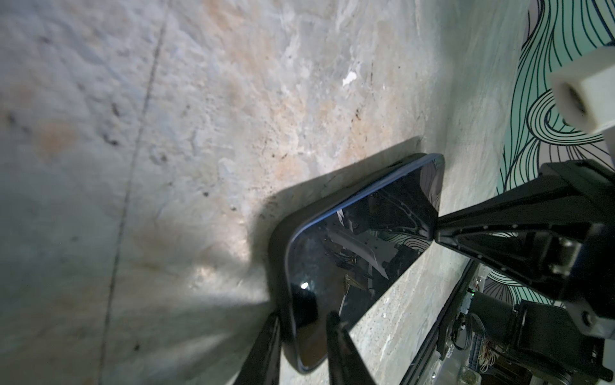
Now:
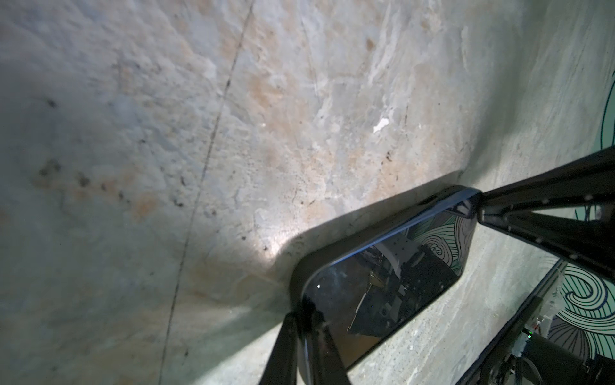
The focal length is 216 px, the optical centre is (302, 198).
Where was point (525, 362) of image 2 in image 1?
[472, 316]
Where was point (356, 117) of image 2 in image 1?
[325, 65]
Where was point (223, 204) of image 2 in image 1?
[175, 147]
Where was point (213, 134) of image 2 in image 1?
[157, 52]
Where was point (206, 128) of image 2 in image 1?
[146, 40]
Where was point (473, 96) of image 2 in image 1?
[426, 65]
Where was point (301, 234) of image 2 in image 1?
[274, 193]
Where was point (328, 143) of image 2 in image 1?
[298, 89]
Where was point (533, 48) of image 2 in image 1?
[467, 31]
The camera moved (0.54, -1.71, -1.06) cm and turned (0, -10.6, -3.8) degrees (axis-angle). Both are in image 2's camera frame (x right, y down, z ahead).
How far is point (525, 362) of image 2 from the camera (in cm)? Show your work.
Same point in image 1: (472, 316)
Lens distortion: small, but non-square pixels can throw off triangulation
Estimated depth: about 29.7 cm
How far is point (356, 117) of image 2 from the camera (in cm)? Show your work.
Same point in image 1: (325, 65)
Lens distortion: small, but non-square pixels can throw off triangulation
Estimated depth: about 9.9 cm
